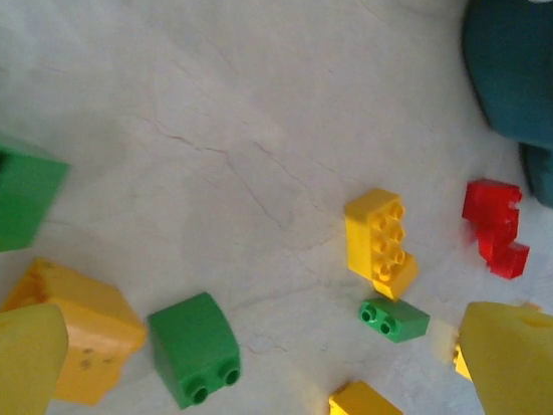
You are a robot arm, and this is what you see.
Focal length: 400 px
<question>Going by the photo, to move the green brick at column 397, row 320 to where the green lego at column 197, row 355 is, would you go right or left?</question>
<answer>Left</answer>
<question>In the wrist camera image, does the green lego at column 197, row 355 need to be moved right or left to be at the yellow brick at column 357, row 399?</question>
<answer>Right</answer>
<question>Moving the yellow brick at column 357, row 399 toward the green brick at column 397, row 320: up or down, as seen in the picture?</question>
<answer>Up</answer>
<question>Based on the image, is the green brick at column 397, row 320 more than 6.7cm across? True or false?</question>
<answer>False</answer>
<question>The green lego at column 197, row 355 is the goal; which way does the green brick at column 397, row 320 move relative to the camera: farther or closer?</question>
<answer>Closer</answer>
